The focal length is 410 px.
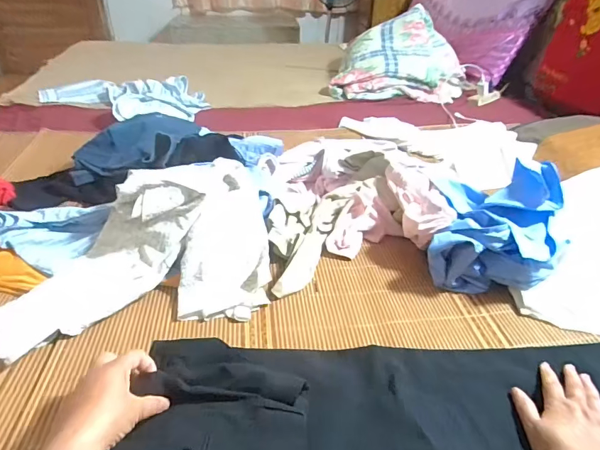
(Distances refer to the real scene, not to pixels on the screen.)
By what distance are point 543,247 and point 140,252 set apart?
68.2cm

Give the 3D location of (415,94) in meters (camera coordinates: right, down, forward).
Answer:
(0.443, -0.501, 1.543)

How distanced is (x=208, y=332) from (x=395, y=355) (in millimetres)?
276

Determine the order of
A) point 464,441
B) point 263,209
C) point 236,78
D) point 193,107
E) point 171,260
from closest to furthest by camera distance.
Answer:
1. point 464,441
2. point 171,260
3. point 263,209
4. point 193,107
5. point 236,78

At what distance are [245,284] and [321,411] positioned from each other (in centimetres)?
25.1

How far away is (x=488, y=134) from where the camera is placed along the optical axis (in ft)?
3.98

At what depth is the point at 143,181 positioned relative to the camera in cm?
68.4

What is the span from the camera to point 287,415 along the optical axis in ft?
1.56

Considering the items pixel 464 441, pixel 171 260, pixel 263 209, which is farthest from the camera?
pixel 263 209

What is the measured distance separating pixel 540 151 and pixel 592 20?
1.702ft

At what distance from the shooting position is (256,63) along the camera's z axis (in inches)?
80.79

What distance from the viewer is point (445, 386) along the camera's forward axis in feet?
1.74

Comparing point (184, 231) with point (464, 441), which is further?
point (184, 231)

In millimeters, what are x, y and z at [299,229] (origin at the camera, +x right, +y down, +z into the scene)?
(-1, 9, 792)

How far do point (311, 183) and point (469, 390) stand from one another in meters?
0.60

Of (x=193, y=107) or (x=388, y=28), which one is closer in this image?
(x=193, y=107)

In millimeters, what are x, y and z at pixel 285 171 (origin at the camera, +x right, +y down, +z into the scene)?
(-35, -132, 1001)

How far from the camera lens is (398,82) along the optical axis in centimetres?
151.8

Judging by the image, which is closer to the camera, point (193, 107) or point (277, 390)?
point (277, 390)

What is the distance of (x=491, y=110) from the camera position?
151.5 cm

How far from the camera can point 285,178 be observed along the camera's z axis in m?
0.99

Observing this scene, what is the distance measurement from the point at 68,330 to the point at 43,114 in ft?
3.20

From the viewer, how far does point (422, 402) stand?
0.50 m
